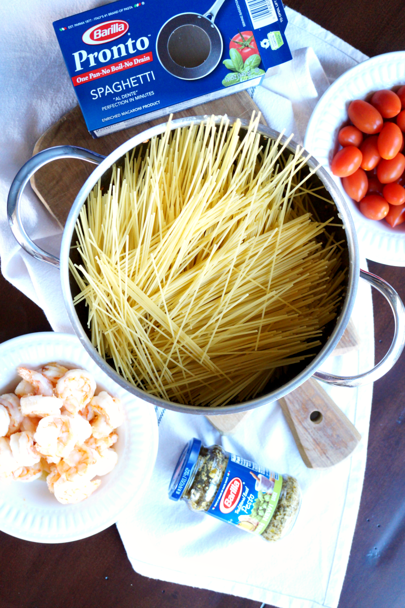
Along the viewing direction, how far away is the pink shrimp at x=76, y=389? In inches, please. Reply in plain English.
The distance between the lens and the pink shrimp at x=76, y=389 is 18.0 in.
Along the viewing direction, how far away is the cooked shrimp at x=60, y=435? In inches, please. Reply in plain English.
The distance between the lens and the cooked shrimp at x=60, y=435 is 17.7 in.
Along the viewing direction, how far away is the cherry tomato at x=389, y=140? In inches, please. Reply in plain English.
The distance between the lens and the cherry tomato at x=389, y=140 is 18.5 in.
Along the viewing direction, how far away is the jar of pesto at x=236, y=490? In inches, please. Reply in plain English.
The distance between the lens and the jar of pesto at x=236, y=490 is 18.7 in.
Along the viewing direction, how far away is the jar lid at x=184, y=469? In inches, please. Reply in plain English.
The distance between the lens and the jar lid at x=184, y=469 is 18.4 in.
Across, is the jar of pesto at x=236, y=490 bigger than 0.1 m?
No.
